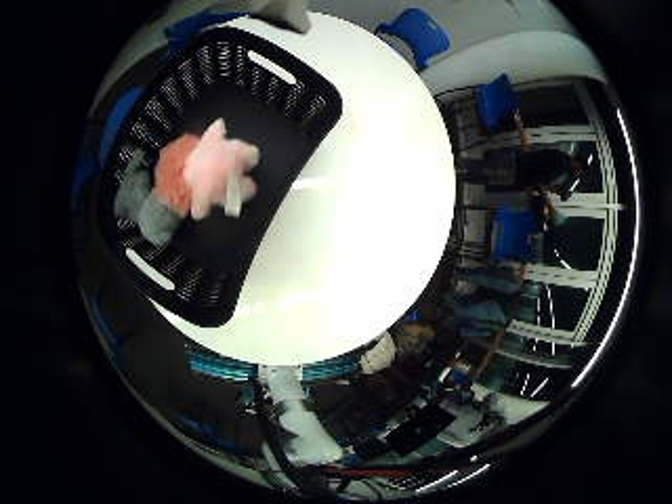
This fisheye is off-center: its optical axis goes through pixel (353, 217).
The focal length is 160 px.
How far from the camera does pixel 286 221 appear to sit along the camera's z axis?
11.10 inches

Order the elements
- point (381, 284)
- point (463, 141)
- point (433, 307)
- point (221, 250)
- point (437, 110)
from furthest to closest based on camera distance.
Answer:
point (463, 141) → point (433, 307) → point (437, 110) → point (381, 284) → point (221, 250)

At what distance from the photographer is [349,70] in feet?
1.069

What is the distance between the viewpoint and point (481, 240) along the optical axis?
7.136ft

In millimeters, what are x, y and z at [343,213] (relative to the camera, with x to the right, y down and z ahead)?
(-28, -2, 341)

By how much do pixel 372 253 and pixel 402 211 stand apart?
145 mm

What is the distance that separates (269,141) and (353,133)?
18.8 centimetres

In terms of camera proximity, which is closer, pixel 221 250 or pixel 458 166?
pixel 221 250

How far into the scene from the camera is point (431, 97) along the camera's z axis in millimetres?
520

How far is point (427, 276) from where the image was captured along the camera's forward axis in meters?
0.519

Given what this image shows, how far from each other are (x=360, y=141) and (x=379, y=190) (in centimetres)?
12.7

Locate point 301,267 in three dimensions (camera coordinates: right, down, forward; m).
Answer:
(-0.112, 0.110, 0.298)

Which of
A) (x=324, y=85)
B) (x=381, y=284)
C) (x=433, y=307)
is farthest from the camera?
(x=433, y=307)

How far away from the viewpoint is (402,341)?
0.987 meters

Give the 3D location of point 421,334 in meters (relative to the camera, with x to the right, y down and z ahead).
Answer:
(0.527, 0.988, 1.012)

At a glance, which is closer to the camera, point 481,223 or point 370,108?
point 370,108

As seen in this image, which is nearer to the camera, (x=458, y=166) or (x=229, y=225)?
(x=229, y=225)

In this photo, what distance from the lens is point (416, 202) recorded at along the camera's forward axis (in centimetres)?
46.3

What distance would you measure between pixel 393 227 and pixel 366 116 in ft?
0.990

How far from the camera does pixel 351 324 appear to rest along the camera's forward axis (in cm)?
36.3

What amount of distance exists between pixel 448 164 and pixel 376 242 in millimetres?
456

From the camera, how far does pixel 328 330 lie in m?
0.330

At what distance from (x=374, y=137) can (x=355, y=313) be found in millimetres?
462
